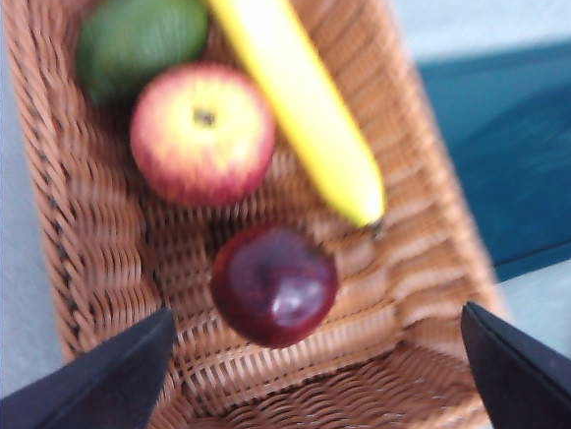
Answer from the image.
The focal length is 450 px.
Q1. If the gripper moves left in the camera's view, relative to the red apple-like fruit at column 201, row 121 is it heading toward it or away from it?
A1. toward it

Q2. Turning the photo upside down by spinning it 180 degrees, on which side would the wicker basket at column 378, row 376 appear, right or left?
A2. left

